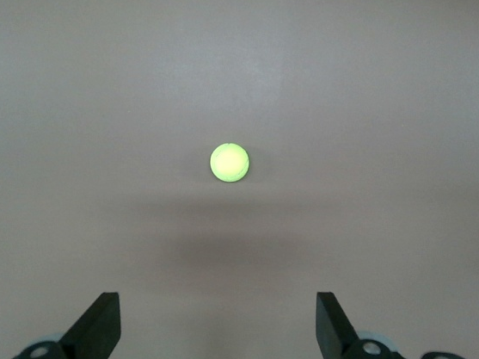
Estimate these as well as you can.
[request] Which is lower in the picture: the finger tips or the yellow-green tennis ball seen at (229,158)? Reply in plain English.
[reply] The finger tips are lower in the picture.
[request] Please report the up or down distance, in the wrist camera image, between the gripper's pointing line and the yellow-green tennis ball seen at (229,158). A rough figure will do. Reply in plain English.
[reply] Approximately 0.05 m up.
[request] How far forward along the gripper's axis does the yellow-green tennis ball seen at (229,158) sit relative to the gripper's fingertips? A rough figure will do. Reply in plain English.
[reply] 0.39 m forward.
